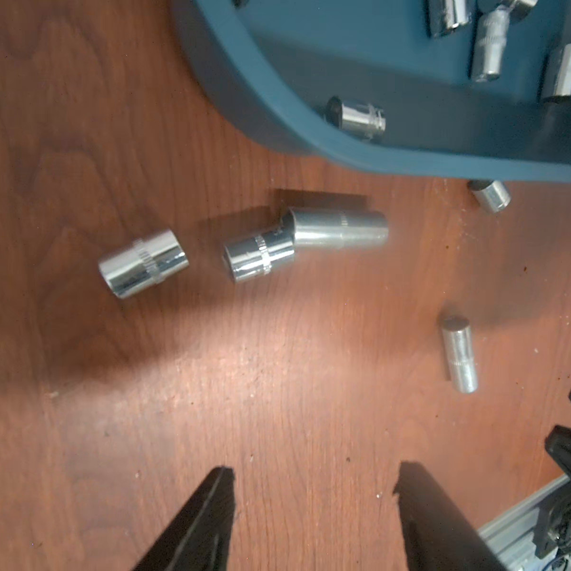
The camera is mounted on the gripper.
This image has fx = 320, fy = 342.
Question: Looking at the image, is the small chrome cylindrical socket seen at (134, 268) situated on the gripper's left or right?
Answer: Left.

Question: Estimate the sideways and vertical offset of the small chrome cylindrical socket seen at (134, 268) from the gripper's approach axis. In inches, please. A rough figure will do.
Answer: 2 inches left and 2 inches up.

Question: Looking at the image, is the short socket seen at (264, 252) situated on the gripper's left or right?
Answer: Left.

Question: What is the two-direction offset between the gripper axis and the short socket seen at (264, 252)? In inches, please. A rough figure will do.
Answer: 1 inch left and 2 inches up.

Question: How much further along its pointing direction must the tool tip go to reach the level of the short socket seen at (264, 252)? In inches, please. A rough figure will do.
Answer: ~2 inches.

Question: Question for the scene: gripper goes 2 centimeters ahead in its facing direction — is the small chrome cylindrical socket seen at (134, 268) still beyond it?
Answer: Yes.

